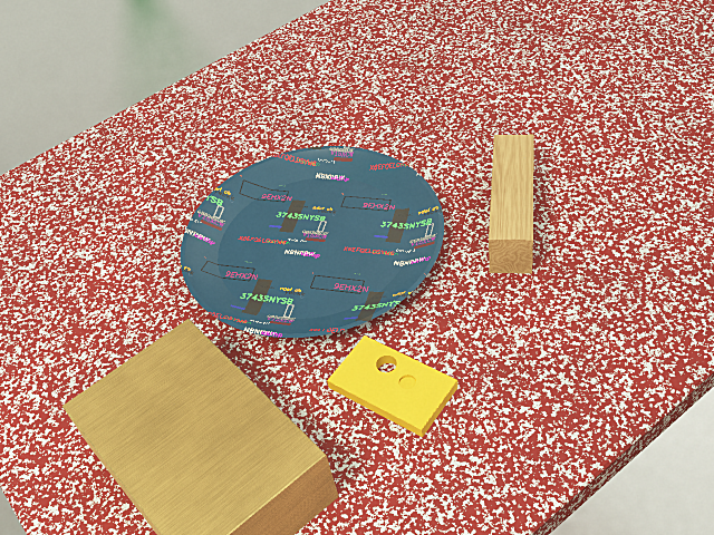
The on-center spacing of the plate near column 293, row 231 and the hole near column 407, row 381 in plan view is 18.8 cm.
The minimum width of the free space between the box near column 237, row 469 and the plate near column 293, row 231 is 3.2 cm.
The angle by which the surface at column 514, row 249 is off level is 90°.
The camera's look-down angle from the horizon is 47°.
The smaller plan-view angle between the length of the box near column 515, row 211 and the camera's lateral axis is 82°.
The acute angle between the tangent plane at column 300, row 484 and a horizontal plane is 89°.
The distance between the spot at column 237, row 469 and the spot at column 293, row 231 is 29.0 cm.
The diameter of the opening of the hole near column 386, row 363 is 1.7 cm.
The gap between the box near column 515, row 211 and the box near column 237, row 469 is 23.4 cm.
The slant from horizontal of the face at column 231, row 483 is 0°.
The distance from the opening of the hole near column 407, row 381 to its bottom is 0.3 cm.
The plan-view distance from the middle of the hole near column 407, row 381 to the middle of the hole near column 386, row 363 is 2.5 cm.
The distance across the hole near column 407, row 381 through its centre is 1.4 cm.
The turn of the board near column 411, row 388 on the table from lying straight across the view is 35°.
